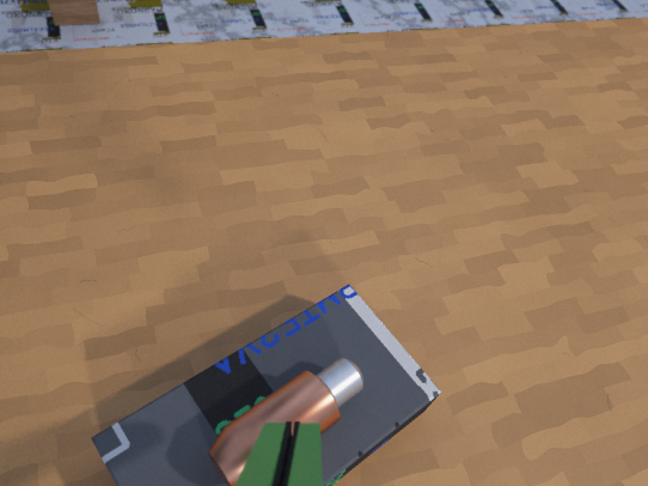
* **the box near x=196, y=411 L/R of the fingertips:** left
* **end effector centering move for the spot at pixel x=197, y=211:** left by 51 mm; up by 44 mm
* **required vertical TCP shift to the spot at pixel x=531, y=236, wrist frame:** up by 31 mm
* **L/R of the spot at pixel x=531, y=236 w.r.t. gripper:** right
* **fingertips to the plug near x=283, y=406:** 26 mm
* **the spot at pixel x=263, y=231 range from camera:** 231 mm
